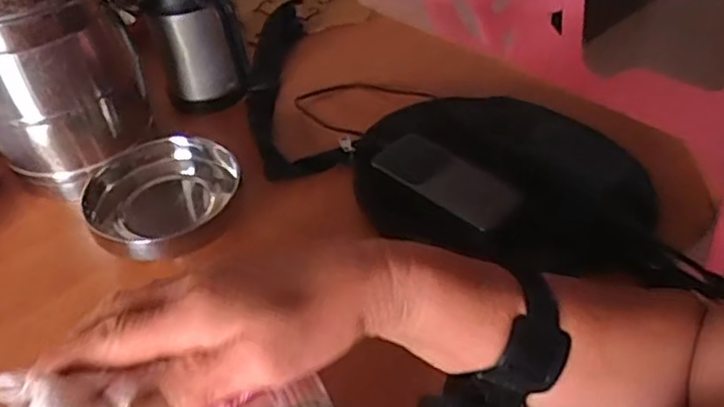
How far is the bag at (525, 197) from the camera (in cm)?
58.3
